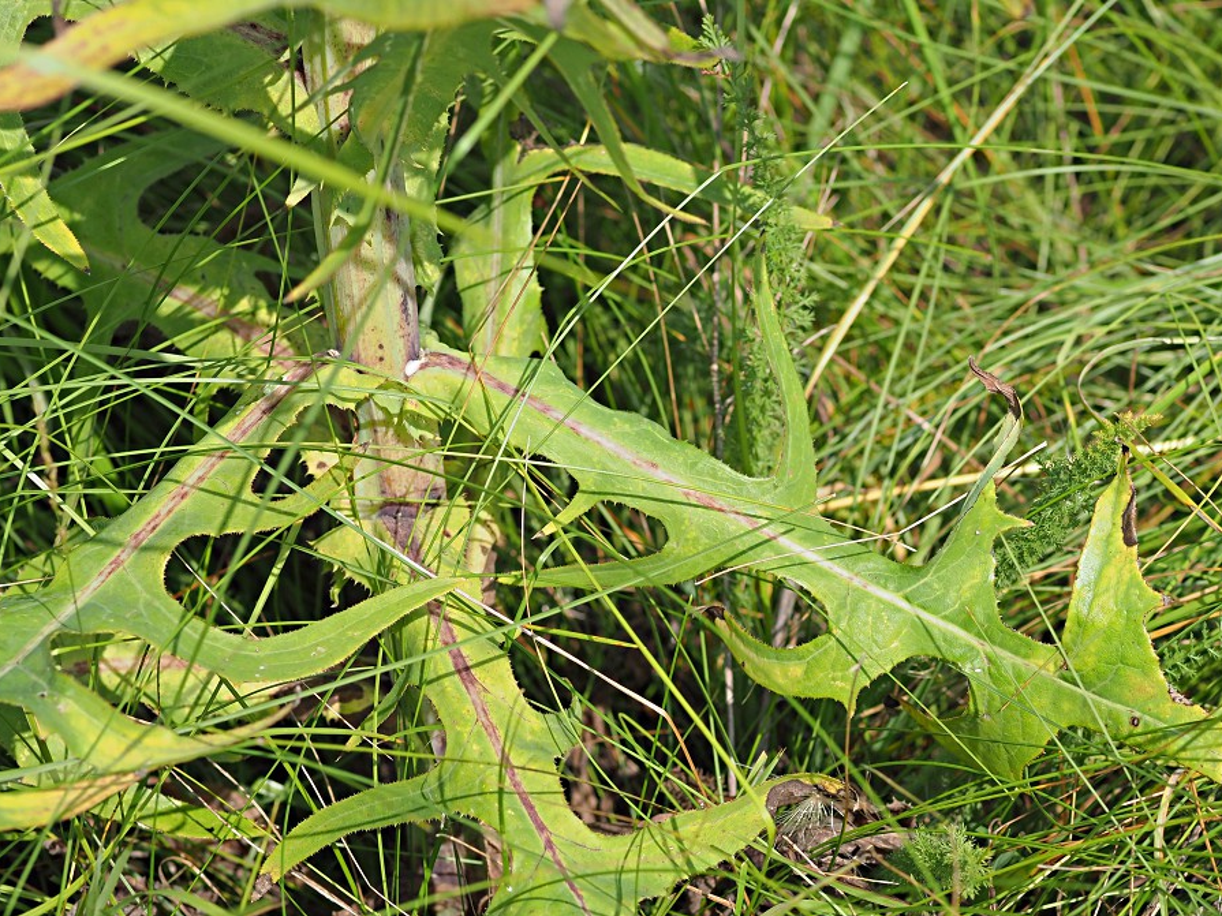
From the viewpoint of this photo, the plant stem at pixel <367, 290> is 48 cm away.
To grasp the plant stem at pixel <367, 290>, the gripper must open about 2 cm.
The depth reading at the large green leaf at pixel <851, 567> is 50 cm.
